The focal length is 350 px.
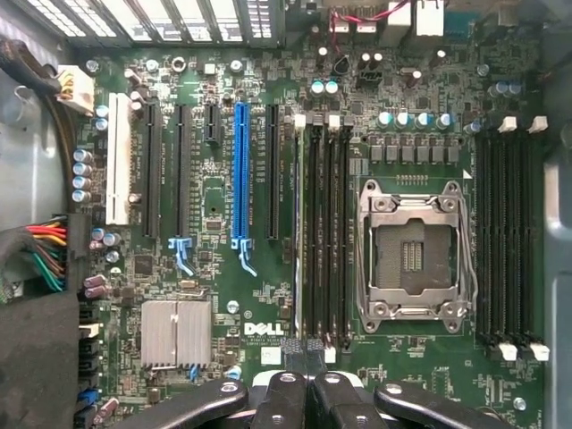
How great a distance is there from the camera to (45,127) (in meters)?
0.223

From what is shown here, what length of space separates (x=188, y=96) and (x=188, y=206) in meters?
0.076

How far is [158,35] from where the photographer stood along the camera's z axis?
0.232 m

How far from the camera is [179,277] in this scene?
0.788 ft

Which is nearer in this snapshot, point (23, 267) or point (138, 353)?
point (23, 267)

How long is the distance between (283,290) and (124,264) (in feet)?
0.363

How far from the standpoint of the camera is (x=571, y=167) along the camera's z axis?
0.736 feet

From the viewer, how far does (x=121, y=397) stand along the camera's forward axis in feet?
0.780

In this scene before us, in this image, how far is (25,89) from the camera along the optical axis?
0.658 ft

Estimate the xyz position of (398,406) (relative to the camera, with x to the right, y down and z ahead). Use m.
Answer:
(0.027, 0.046, 0.085)

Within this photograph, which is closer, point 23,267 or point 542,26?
point 23,267

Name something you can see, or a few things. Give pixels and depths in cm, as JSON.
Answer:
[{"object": "processor socket", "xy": [413, 255], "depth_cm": 23.8}, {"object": "ram", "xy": [298, 232], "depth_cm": 23.6}, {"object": "silver heatsink", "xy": [177, 332], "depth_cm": 23.0}, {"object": "green motherboard", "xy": [214, 197], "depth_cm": 24.2}]

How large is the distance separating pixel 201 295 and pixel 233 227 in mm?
52

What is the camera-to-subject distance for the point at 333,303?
236mm

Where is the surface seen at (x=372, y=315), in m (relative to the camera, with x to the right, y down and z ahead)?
(0.058, 0.064, 0.234)

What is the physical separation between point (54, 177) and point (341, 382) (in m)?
0.229

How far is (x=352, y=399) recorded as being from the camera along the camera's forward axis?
87 millimetres

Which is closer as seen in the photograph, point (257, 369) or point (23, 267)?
point (23, 267)
